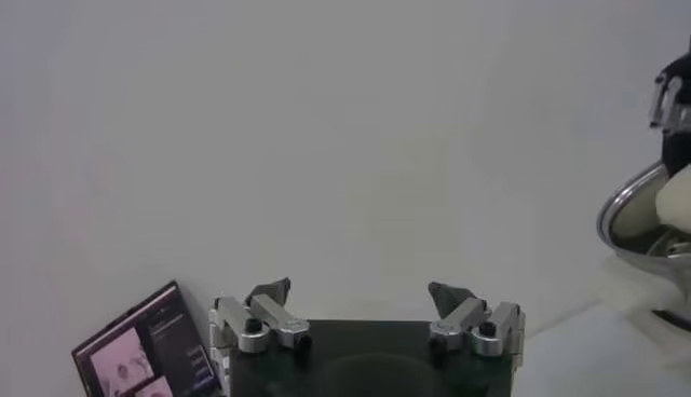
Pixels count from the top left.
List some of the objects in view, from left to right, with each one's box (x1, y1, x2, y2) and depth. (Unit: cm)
- black tablet: [72, 282, 219, 397]; 78.7 cm
- metal bowl: [597, 163, 691, 301]; 40.2 cm

